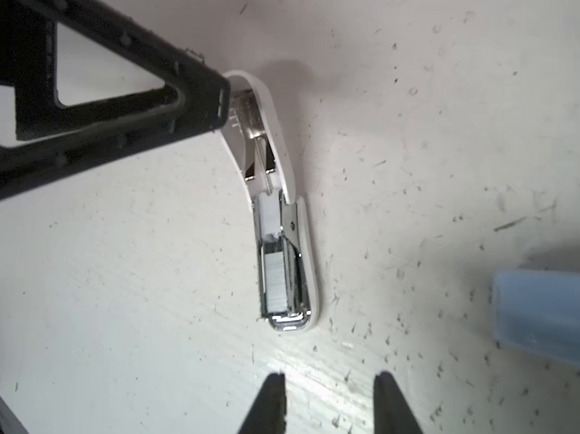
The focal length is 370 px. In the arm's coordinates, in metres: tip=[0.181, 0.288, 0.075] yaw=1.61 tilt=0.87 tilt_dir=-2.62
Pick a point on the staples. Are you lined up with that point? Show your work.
Staples: pixel (276, 282)
Going straight down, the gripper lands at: (398, 354)
Error right in the picture: about -0.048 m
Error up in the picture: about 0.027 m
Picture right, in the arm's axes = (cos(yaw), sin(yaw)) = (cos(1.61), sin(1.61)) = (-0.039, 0.999)
Picture up, in the arm's axes = (-sin(yaw), cos(yaw)) = (-0.999, -0.039)
Move = error right * picture right + error up * picture up = -0.048 * (-0.039, 0.999) + 0.027 * (-0.999, -0.039) = (-0.025, -0.049) m
Target = tip + move = (0.181, 0.288) + (-0.025, -0.049) = (0.156, 0.239) m
Length of the move = sqrt((-0.025)^2 + (-0.049)^2) = 0.055 m
Lined up (within 0.02 m)? 0.055 >= 0.02, so no
